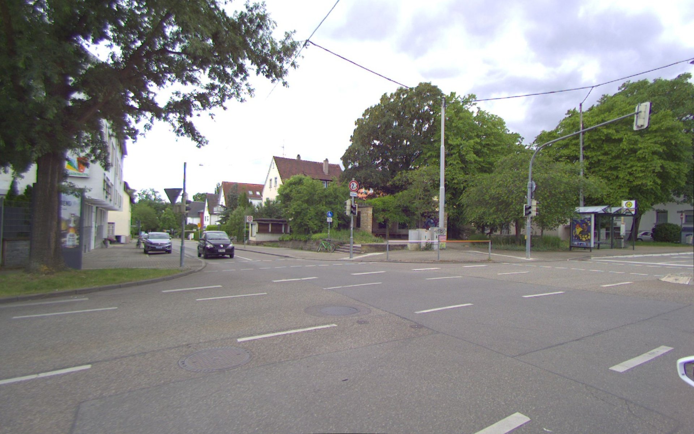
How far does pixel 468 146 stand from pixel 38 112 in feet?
108

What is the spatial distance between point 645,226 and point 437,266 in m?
41.0

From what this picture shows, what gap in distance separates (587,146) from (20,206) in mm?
37182

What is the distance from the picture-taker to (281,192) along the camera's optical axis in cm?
3777

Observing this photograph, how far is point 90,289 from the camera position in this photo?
27.8ft

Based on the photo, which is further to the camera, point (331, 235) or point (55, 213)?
point (331, 235)

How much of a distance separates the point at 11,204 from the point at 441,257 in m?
17.3

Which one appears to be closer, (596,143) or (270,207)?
(596,143)

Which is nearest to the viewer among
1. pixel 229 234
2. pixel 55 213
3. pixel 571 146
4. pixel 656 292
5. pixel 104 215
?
pixel 656 292

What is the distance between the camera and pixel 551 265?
14081 mm

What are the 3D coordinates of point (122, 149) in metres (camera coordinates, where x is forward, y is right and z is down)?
(41.84, -26.67, -7.91)

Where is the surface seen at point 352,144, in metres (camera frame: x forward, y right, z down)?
(35.74, 0.28, -7.20)

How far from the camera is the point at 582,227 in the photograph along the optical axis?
22.7m

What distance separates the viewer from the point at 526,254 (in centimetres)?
1882

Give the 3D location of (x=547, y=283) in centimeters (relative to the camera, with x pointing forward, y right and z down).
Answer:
(933, 517, 160)

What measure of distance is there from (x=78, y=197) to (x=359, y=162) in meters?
31.3

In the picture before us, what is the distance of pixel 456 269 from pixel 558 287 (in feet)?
14.0

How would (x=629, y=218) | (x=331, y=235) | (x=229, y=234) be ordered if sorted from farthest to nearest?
(x=229, y=234) → (x=629, y=218) → (x=331, y=235)

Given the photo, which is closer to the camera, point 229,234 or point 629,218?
point 629,218

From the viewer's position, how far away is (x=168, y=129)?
12.7 meters

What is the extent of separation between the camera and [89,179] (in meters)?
18.9

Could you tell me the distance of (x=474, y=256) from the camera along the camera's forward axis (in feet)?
58.7

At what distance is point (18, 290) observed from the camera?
7.55m
